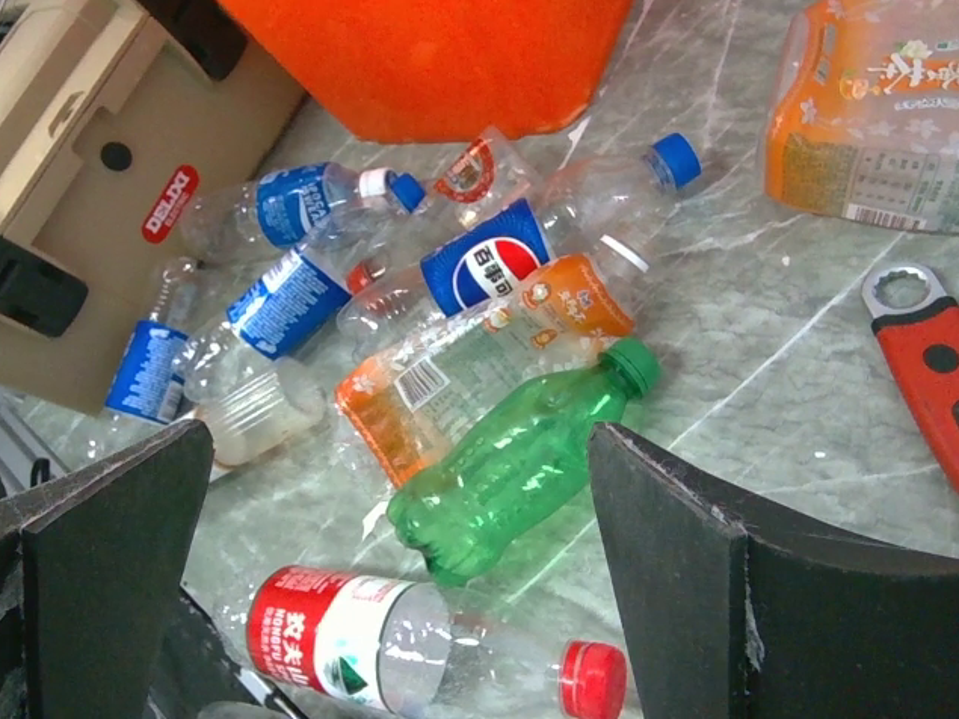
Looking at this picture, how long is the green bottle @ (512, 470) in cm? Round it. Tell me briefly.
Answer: I'd guess 15 cm.
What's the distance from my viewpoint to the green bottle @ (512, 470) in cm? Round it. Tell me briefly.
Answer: About 32 cm.
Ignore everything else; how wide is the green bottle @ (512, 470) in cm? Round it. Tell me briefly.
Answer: About 6 cm across.
